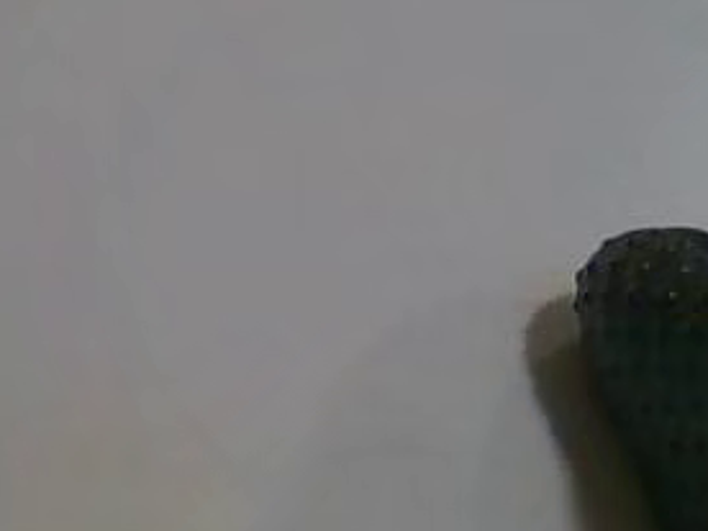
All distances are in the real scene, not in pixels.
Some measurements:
The estimated distance from the spot at pixel [57, 496] to the spot at pixel [198, 121] is 4.9 cm.
In the real scene, the spot at pixel [126, 214] and the spot at pixel [198, 442] are separated by 2.9 cm, point to point.
From where the picture was taken, the spot at pixel [126, 214] is about 11.2 cm away.
Between the spot at pixel [198, 121] and the spot at pixel [198, 442], the object deeper in the scene is the spot at pixel [198, 121].
Seen from the camera, the spot at pixel [57, 496] lies at a depth of 9.3 cm.
